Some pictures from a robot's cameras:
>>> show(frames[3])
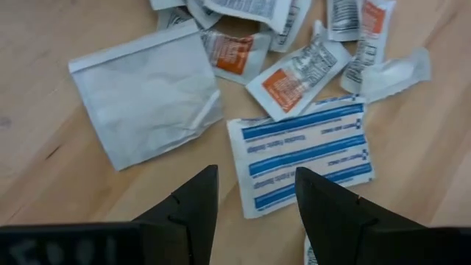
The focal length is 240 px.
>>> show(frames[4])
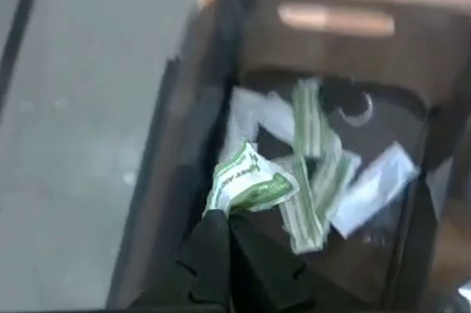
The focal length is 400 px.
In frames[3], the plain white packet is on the left.
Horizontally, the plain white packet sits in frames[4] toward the right.
